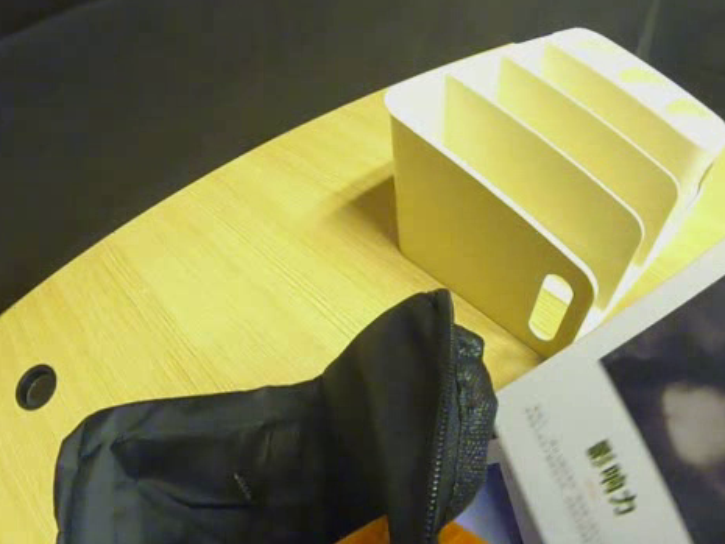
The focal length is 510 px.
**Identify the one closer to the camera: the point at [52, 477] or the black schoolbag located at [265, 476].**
The black schoolbag located at [265, 476].

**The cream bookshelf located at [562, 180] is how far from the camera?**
406 mm, roughly.

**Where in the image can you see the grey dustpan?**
This image doesn't seem to have a grey dustpan in it.

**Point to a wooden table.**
[195, 289]

